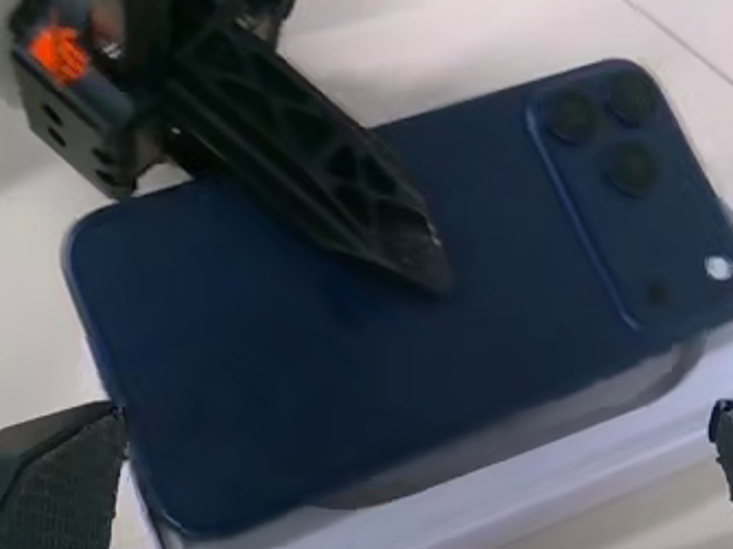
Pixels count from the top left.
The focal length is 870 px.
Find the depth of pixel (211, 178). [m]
0.195
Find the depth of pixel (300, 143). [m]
0.171
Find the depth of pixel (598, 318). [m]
0.198
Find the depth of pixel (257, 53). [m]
0.171
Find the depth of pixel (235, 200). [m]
0.193
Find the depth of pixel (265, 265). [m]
0.189
